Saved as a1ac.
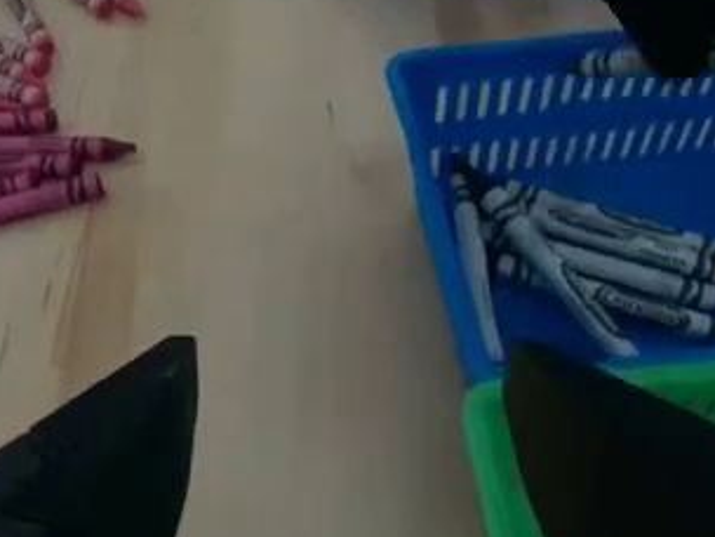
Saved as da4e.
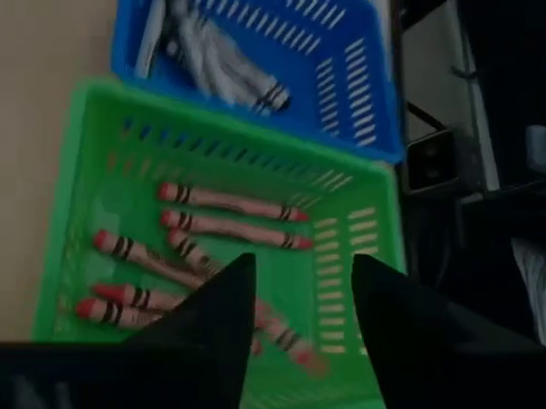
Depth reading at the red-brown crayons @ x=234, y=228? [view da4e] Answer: Approximately 18.8 cm
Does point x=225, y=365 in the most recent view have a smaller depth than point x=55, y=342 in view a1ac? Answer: Yes
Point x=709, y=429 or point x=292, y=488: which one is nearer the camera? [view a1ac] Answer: Point x=709, y=429
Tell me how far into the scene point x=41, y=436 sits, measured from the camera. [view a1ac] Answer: Approximately 7.1 cm
